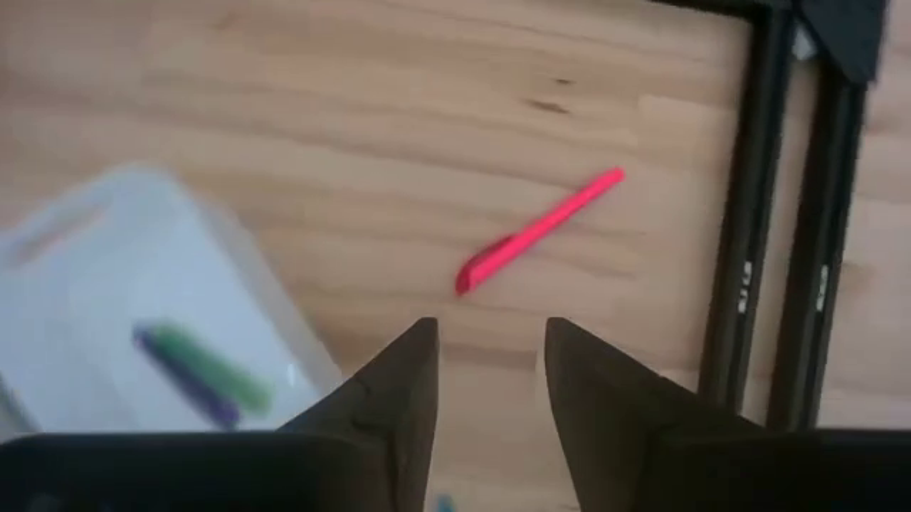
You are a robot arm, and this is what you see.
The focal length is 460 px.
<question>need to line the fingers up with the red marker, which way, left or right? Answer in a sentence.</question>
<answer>In the photo, the red marker is found to the right of the gripper.</answer>
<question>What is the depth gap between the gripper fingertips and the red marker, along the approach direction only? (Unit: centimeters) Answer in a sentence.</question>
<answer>In the pointing direction, the distance still to close between the jaws and the red marker is 19.9cm.</answer>
